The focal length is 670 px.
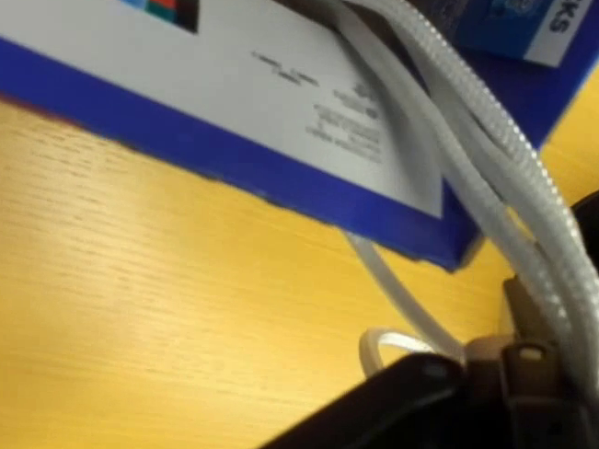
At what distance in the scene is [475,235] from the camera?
0.494 ft

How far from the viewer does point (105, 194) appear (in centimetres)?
35.4

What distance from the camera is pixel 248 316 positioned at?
40.3 centimetres

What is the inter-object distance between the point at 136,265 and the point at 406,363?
0.27 meters

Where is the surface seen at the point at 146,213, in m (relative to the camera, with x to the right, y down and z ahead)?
(-0.076, -0.005, 0.363)

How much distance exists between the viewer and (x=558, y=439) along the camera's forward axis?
9.0 cm

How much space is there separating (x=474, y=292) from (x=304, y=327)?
0.12 m

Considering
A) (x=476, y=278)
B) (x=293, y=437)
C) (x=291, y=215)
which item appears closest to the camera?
(x=293, y=437)

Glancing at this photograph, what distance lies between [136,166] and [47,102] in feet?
0.78

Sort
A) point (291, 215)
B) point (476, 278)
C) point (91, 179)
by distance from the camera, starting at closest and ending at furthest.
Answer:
point (91, 179)
point (291, 215)
point (476, 278)

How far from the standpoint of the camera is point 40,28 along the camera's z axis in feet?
0.41

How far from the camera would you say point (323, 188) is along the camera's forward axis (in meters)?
0.14

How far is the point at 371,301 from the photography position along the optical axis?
42.2 cm

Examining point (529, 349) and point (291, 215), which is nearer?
point (529, 349)

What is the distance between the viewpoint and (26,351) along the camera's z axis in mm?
374

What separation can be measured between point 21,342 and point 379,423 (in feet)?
1.01

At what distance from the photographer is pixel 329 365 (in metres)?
0.43

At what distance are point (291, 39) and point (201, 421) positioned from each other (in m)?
0.31

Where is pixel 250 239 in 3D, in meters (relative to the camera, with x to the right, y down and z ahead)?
(-0.026, 0.008, 0.385)

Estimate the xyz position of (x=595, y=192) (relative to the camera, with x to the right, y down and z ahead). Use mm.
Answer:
(205, -22, 443)

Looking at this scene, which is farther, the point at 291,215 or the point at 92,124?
the point at 291,215

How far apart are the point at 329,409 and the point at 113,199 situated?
0.27 metres

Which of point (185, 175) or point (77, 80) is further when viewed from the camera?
point (185, 175)
